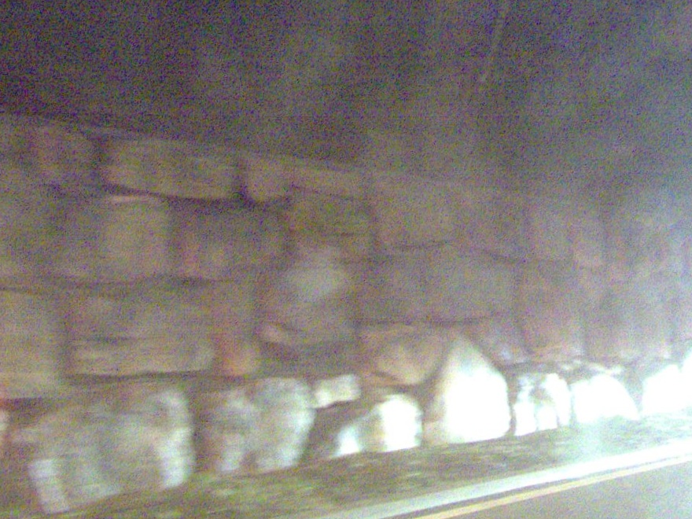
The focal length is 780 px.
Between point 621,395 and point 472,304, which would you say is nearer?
point 472,304

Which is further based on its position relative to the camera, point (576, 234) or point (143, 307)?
point (576, 234)

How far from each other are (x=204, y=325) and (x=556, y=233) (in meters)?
4.50

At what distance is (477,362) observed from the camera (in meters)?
7.60

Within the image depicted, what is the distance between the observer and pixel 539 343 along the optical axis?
8.25m

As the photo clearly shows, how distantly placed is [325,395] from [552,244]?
3502mm

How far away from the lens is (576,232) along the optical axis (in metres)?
9.06

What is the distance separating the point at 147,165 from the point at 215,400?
174 cm

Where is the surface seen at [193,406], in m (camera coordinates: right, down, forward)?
(-1.13, 1.05, 5.83)

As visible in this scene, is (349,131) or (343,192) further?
(349,131)

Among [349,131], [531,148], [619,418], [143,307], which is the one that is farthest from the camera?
[531,148]

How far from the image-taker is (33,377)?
5073 mm

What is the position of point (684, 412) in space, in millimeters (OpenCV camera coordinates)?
(4112, 1779, 9252)

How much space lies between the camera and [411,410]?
23.0 feet

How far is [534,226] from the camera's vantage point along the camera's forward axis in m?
8.54

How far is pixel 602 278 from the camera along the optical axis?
30.4ft

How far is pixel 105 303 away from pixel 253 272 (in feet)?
4.38

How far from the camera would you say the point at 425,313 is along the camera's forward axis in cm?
721

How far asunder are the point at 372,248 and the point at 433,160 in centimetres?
614

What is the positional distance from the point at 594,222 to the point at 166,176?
5427 mm

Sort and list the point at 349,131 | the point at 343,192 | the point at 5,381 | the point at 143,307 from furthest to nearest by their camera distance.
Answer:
the point at 349,131 → the point at 343,192 → the point at 143,307 → the point at 5,381

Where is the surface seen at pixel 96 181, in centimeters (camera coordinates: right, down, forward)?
(-177, -53, 565)

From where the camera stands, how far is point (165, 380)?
5761mm
